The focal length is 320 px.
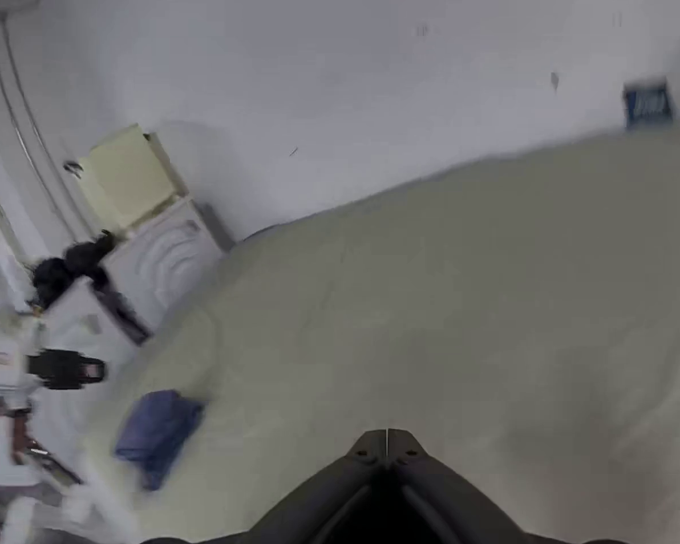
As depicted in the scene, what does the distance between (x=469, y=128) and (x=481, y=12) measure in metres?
0.394

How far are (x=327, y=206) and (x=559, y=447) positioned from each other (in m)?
1.215

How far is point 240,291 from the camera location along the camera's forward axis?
0.885 meters

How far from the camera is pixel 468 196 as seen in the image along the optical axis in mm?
783

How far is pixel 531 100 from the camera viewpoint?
80.8 centimetres

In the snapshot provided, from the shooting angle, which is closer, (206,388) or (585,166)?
(206,388)

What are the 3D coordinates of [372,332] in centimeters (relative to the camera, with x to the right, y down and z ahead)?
(4.8, 9.1, 47.8)

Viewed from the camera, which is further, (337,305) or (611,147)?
(611,147)

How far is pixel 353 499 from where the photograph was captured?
68 mm

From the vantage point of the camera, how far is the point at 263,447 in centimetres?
37.7

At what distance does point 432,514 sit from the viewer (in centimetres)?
5.9

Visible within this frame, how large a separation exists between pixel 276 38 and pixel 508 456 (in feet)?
4.392

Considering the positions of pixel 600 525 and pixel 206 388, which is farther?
pixel 206 388

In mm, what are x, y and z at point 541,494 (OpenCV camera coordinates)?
(165, 190, 194)

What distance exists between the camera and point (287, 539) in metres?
0.052

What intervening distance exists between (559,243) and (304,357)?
45.9 cm

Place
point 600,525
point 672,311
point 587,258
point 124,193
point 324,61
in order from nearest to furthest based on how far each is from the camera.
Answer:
1. point 600,525
2. point 672,311
3. point 587,258
4. point 324,61
5. point 124,193

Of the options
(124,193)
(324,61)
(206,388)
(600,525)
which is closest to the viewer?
(600,525)

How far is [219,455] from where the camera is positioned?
39.5cm

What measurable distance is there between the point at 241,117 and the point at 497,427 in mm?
1385

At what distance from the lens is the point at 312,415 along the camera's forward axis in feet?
1.282

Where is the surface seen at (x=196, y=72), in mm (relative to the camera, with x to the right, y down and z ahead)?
(-654, -869, 1179)

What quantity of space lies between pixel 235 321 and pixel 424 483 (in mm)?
715
